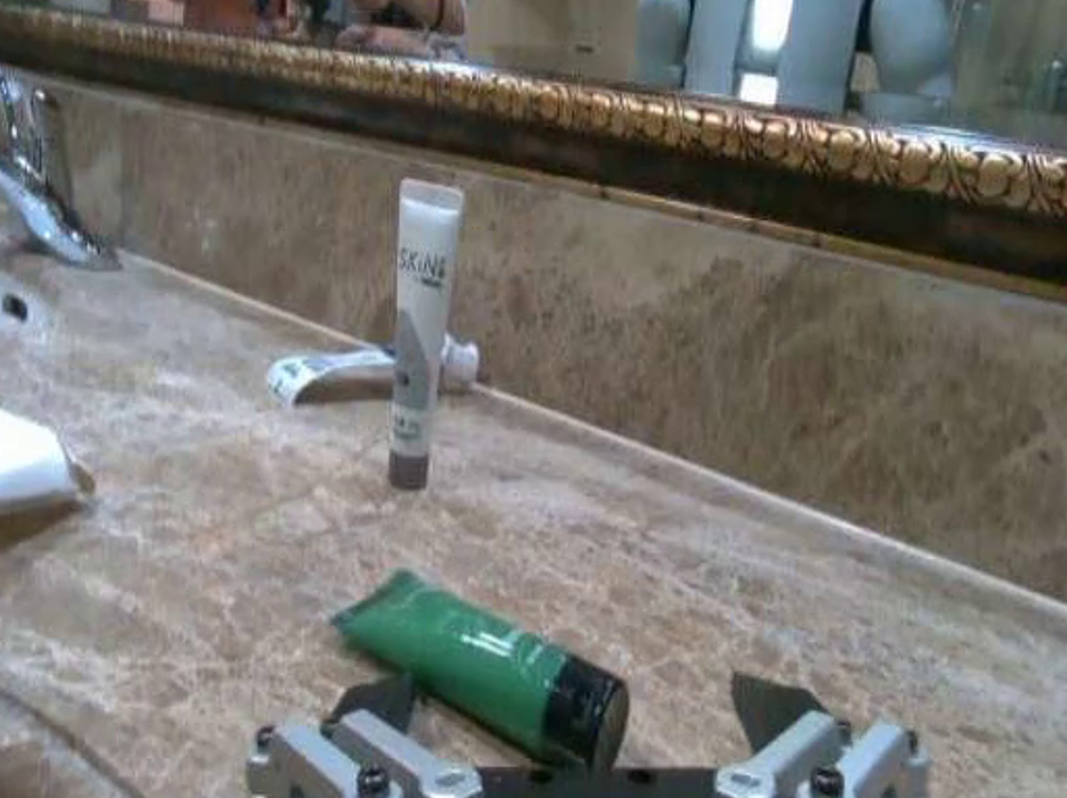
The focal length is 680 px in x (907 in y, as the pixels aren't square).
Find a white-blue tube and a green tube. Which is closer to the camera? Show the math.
White-blue tube: at (365, 368), depth ≈ 46.2 cm
Green tube: at (471, 666), depth ≈ 20.8 cm
Depths: 20.8 < 46.2
Closer to the camera: green tube
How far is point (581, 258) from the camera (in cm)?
49.1
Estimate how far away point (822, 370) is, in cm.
42.4
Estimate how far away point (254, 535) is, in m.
0.287
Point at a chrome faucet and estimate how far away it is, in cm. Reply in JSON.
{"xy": [17, 158], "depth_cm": 63.3}
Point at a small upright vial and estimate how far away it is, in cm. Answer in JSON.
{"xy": [421, 325], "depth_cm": 33.6}
